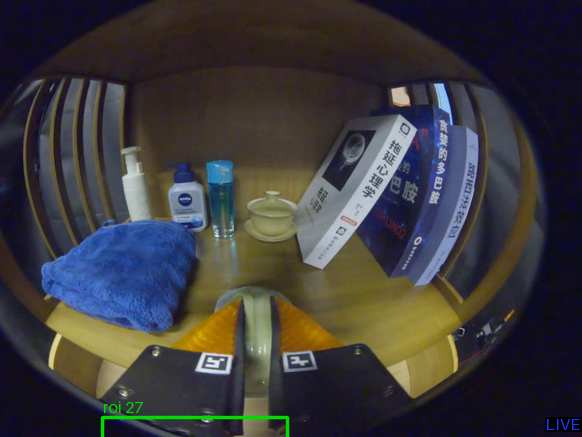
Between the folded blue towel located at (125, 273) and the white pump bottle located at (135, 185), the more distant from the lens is the white pump bottle.
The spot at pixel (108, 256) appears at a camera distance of 14.2 centimetres.
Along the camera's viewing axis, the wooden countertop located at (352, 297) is 21.3 centimetres out.
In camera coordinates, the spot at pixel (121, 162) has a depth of 25.6 centimetres.
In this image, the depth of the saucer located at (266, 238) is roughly 29.4 centimetres.
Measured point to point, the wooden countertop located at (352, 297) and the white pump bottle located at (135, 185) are 37.1 centimetres apart.
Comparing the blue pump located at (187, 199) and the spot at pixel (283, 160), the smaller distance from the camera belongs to the blue pump located at (187, 199).
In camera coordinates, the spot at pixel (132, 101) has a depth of 23.0 centimetres.
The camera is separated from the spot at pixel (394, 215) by 25.5 centimetres.
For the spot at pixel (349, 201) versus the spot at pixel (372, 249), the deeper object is the spot at pixel (372, 249).
